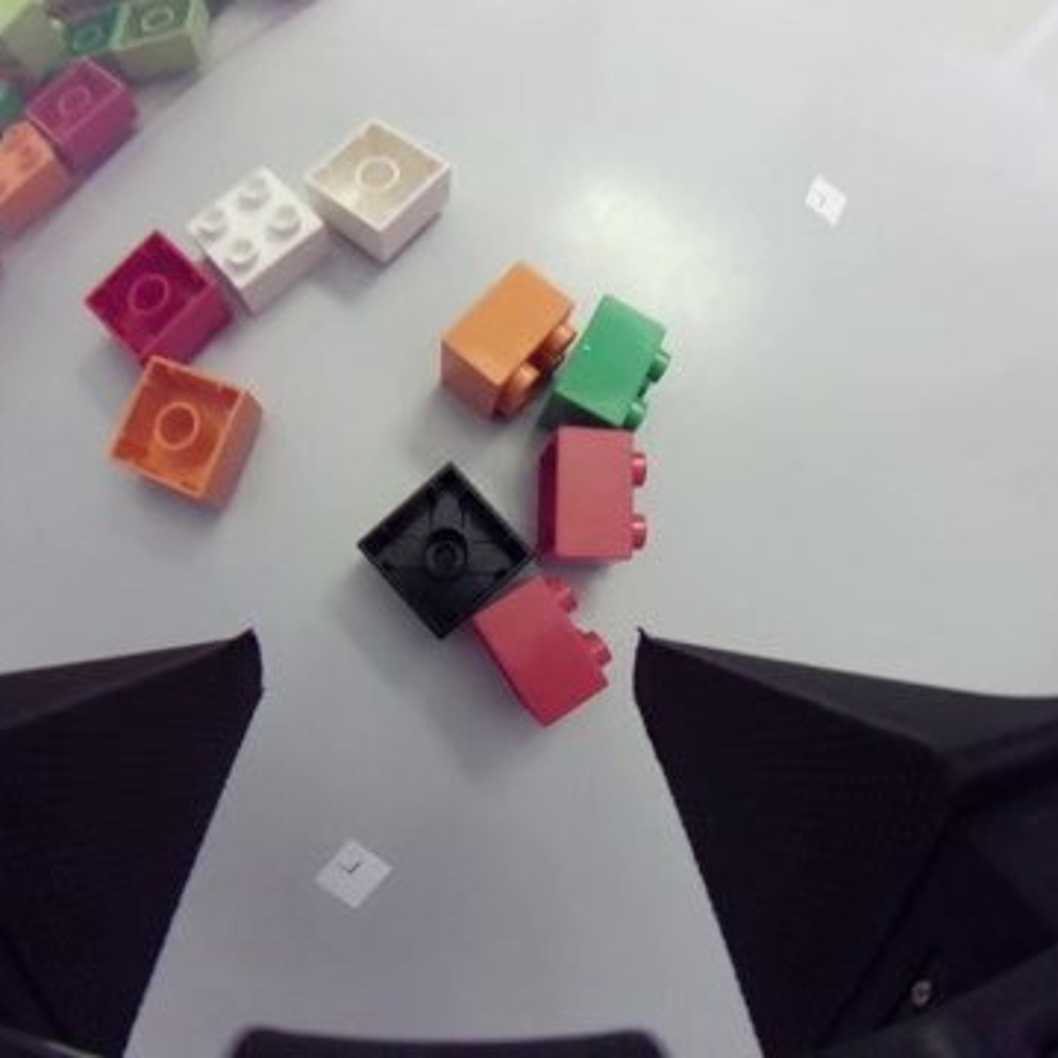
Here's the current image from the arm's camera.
Determine the physical width of the green brick at (612, 362). Round it.
=> 2 cm
Estimate the true distance between the dark red brick at (157, 295) and the black brick at (448, 551). Round it.
=> 12 cm
Estimate how far the white brick at (260, 236) lies from the cream brick at (377, 183) in the physical scene. Round it.
=> 4 cm
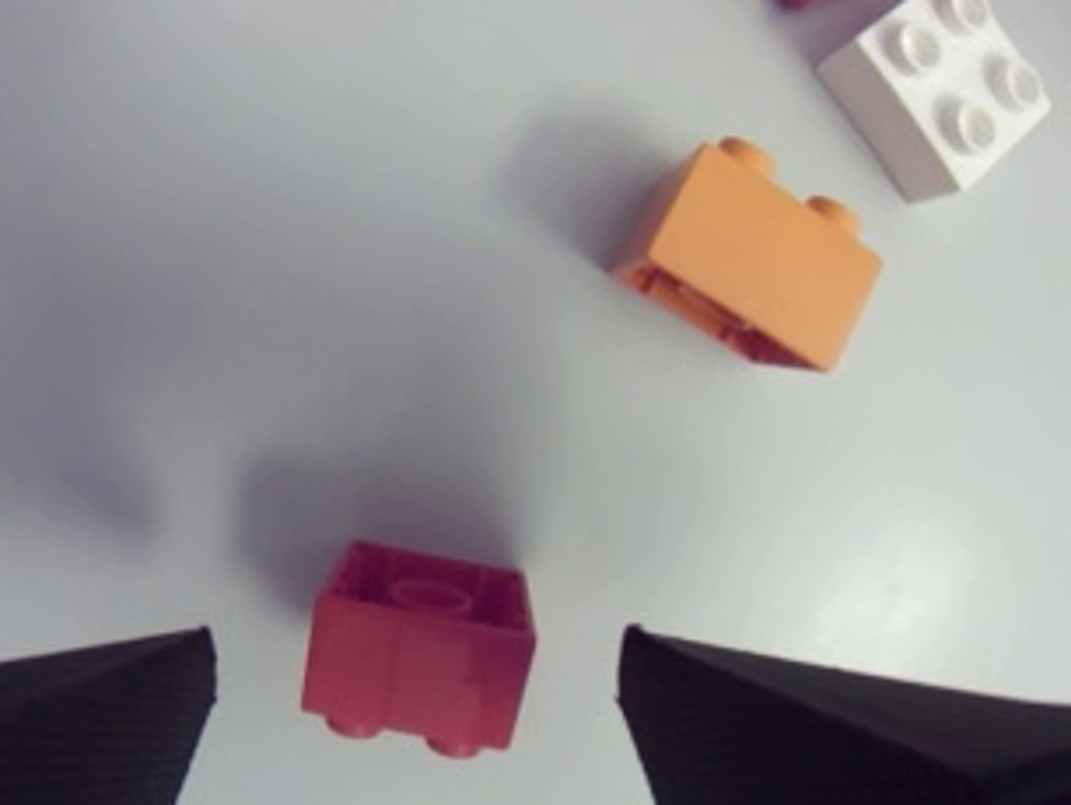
Determine the physical width of the small red brick at (421, 642). Round it.
=> 3 cm
Estimate the true distance between the white brick at (932, 82) and the small red brick at (421, 642). Round it.
=> 12 cm
